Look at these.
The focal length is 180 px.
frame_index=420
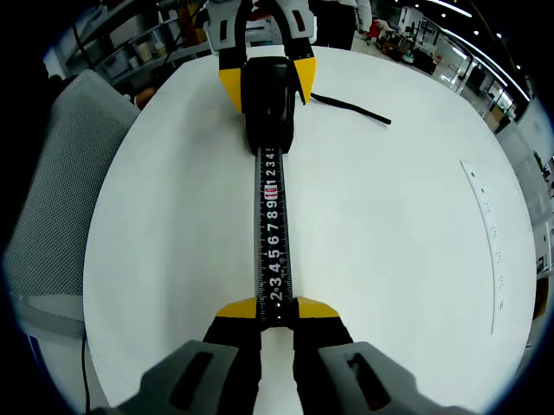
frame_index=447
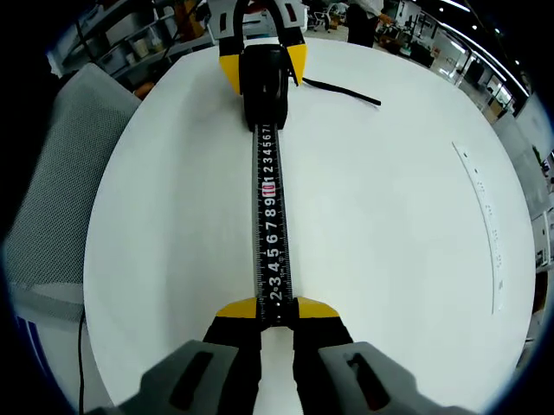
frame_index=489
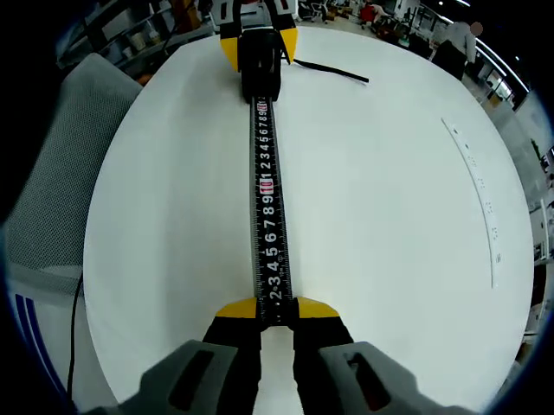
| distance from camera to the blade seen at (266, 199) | 13.5 cm |
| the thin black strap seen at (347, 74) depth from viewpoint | 20.7 cm |
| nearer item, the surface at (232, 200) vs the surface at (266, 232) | The surface at (266, 232) |
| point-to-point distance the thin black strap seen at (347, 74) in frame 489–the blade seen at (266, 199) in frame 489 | 24.3 cm |
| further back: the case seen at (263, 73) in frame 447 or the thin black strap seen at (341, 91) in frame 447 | The thin black strap |
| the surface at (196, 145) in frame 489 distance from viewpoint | 16.9 cm |
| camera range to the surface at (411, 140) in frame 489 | 17.0 cm |
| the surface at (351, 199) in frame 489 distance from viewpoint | 14.7 cm |
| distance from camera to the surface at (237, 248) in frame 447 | 13.8 cm |
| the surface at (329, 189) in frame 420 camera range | 15.8 cm |
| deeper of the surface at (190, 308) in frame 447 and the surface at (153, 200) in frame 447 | The surface at (153, 200) in frame 447 |
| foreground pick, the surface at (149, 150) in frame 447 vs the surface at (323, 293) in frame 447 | The surface at (323, 293) in frame 447 |
